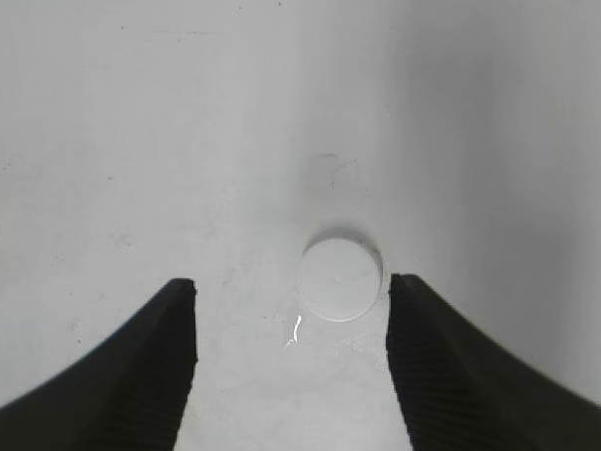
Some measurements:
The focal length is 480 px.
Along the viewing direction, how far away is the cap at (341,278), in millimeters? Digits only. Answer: 224
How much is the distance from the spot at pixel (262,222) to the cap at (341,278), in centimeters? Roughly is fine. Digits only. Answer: 5
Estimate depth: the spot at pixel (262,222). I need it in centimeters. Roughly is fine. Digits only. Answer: 24
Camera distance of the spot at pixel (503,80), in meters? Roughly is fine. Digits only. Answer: 0.21
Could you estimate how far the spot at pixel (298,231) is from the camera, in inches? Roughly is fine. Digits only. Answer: 9
